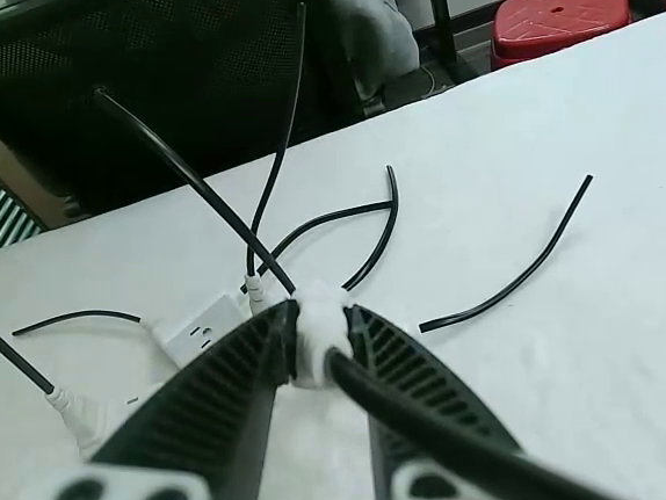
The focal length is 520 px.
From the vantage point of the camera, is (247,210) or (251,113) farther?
(251,113)

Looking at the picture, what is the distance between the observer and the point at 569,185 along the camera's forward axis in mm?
321

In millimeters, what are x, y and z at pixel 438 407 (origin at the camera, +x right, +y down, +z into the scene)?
(19, 29, 97)

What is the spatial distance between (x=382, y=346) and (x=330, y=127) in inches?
22.10

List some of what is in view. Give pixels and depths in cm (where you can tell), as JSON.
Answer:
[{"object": "white plug", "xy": [316, 314]}, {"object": "white outlet socket", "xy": [200, 331], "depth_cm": 30.1}, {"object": "red stool", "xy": [559, 13], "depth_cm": 100.6}, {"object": "dark chair", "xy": [172, 70], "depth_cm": 51.8}]

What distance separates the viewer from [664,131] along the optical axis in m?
0.326

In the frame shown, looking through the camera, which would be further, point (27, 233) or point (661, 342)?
point (27, 233)

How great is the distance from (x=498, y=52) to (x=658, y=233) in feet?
2.778

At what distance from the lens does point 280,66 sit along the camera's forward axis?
0.557m

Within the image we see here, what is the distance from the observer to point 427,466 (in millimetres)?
81

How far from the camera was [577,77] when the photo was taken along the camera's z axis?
0.397m

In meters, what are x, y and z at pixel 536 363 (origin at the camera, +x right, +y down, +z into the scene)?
(0.096, 0.054, 0.247)

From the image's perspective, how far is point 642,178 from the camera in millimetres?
306

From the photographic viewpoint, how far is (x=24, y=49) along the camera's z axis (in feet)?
1.552

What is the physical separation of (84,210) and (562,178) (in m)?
0.579

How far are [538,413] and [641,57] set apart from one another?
0.993ft

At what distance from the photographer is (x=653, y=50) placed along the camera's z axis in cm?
38.9
